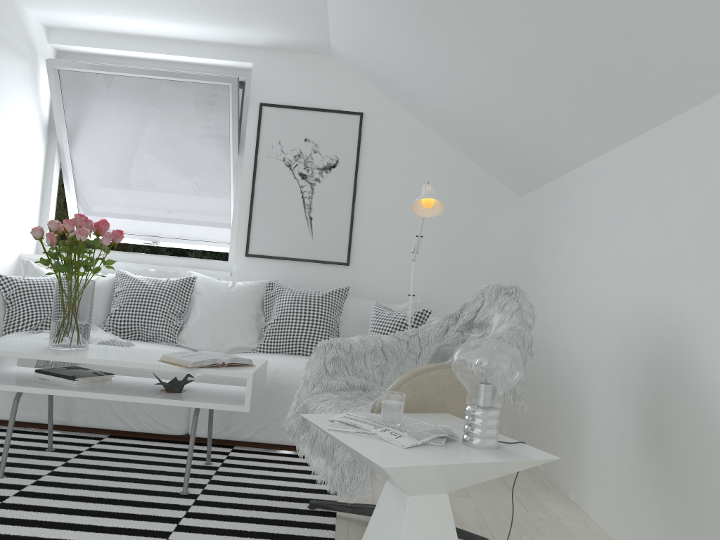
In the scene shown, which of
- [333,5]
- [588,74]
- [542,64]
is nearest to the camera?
[588,74]

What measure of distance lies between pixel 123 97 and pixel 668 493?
13.1 ft

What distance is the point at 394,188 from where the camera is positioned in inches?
171

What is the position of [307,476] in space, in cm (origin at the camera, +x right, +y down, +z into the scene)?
(-24, 96, 289)

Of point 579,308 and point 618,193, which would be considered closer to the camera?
point 618,193

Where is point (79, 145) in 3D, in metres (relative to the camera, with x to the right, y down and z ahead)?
(-2.03, -0.90, 4.50)

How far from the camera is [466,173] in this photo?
4.35 metres

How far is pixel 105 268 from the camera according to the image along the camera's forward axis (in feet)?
14.1

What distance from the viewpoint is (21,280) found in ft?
11.6

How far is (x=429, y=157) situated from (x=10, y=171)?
2755 millimetres

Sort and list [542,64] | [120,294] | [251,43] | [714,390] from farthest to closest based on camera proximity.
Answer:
[251,43]
[120,294]
[542,64]
[714,390]

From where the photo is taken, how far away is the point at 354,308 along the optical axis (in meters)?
3.86

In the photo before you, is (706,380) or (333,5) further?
(333,5)

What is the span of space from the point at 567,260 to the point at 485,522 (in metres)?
1.44

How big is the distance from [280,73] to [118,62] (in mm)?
1186

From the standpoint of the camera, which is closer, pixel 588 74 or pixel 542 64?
pixel 588 74

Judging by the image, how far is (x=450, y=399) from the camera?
2.09 metres

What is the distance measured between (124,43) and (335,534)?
3623 millimetres

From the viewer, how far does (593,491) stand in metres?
2.69

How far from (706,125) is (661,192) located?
33 cm

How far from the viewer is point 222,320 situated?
3.72 m

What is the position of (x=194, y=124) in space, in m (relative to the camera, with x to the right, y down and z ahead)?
(-1.17, -1.02, 4.39)

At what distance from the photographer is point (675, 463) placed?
6.77ft
